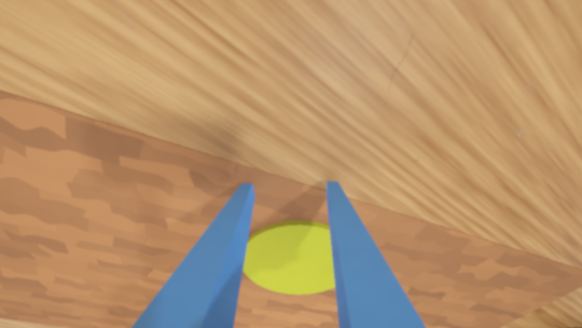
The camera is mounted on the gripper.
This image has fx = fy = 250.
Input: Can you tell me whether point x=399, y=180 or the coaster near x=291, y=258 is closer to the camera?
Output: Point x=399, y=180
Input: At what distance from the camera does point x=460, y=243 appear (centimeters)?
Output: 17.5 cm
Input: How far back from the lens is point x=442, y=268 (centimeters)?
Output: 19.2 cm
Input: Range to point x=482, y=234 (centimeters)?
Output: 17.0 cm
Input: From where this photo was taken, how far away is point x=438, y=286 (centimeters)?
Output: 20.7 cm
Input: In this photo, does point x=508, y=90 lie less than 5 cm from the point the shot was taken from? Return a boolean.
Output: False
